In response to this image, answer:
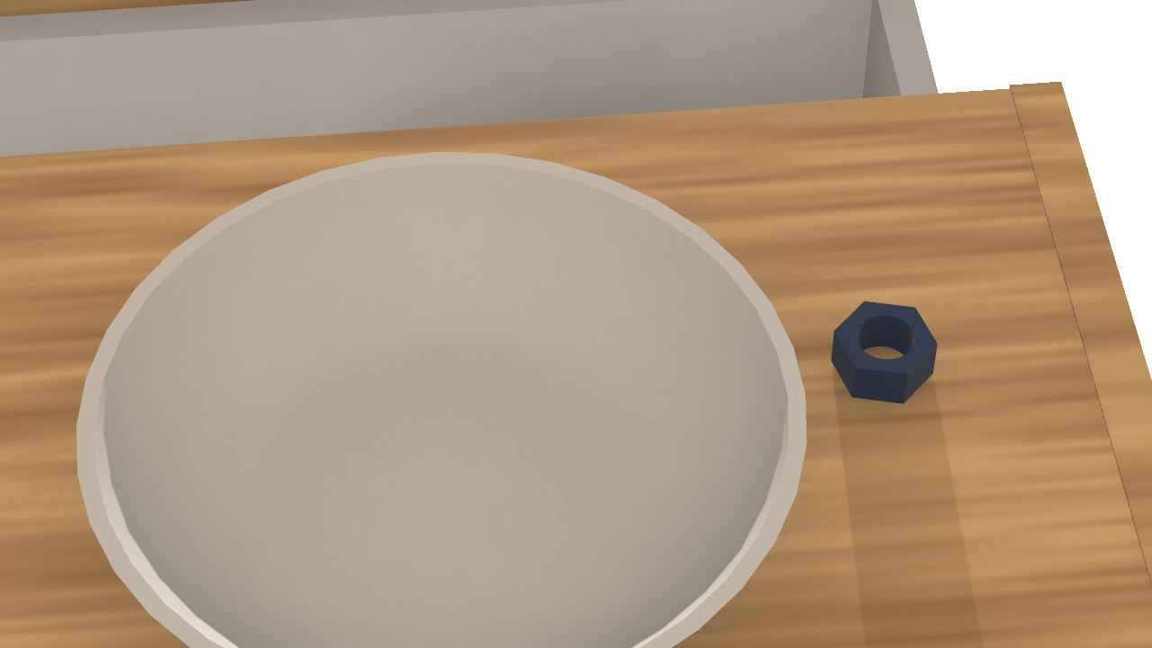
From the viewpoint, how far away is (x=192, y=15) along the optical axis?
592 mm

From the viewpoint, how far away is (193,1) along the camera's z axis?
594 millimetres

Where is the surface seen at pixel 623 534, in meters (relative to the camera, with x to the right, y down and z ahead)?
(0.008, 0.036, 0.461)

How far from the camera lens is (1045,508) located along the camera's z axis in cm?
47.0

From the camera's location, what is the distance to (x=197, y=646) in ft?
1.381

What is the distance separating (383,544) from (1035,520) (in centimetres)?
11.2

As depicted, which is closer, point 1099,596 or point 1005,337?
point 1099,596

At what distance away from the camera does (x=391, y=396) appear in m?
0.482

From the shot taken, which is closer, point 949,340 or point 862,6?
point 949,340

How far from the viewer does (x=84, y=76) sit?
23.48 inches

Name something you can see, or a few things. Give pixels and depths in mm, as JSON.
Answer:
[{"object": "bowl", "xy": [442, 416], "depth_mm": 479}]

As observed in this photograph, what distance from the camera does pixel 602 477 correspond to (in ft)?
1.541

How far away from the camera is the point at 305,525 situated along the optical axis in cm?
46.3

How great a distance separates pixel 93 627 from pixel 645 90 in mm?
215

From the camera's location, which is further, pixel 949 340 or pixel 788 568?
pixel 949 340

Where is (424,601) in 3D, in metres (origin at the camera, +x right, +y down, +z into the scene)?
(-0.025, 0.046, 0.452)

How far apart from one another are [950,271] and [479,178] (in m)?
0.090

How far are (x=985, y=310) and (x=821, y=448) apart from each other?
0.150ft
